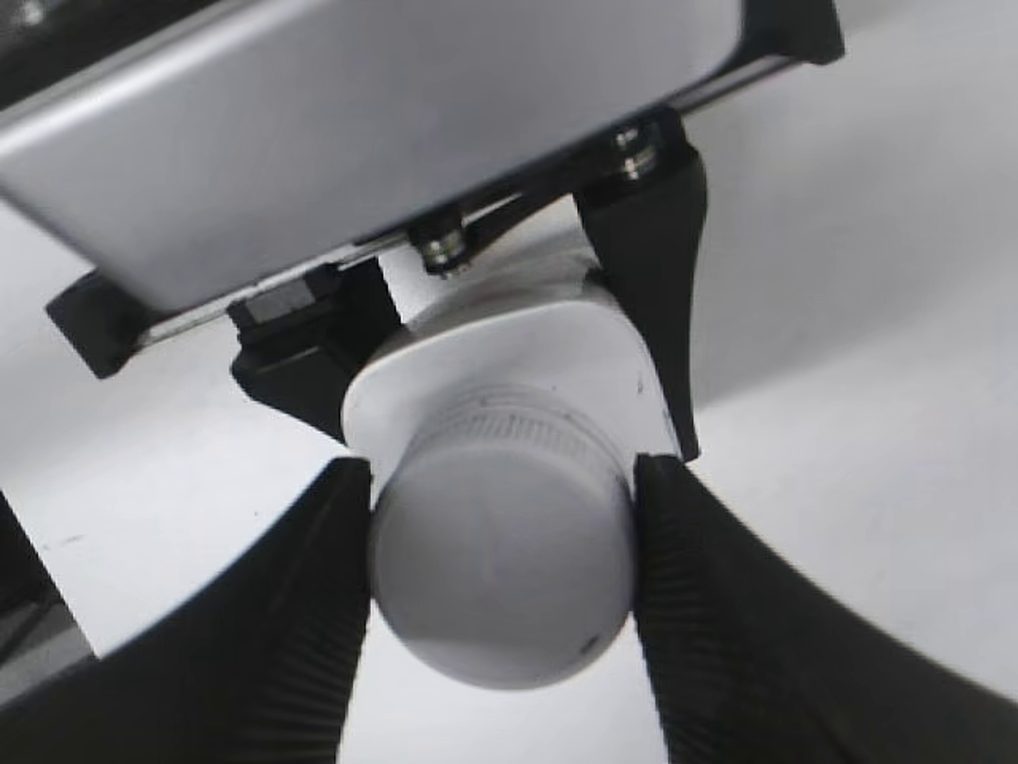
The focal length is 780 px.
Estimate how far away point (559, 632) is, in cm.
10.6
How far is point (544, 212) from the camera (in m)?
0.22
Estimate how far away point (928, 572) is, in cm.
22.8
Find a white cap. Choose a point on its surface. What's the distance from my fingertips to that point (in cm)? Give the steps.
Where the fingertips would meet: pixel (505, 517), depth ≈ 12.1 cm
White cap: pixel (503, 572), depth ≈ 10.5 cm
Forward = object depth - fingertip depth = 10.5 - 12.1 = -1.6 cm
Right of the fingertips ≈ 0.0 cm
Down from the fingertips ≈ 0.4 cm
Total distance = √(forward² + right² + down²) = √((-1.6)² + 0.0² + 0.4²) = 1.6 cm
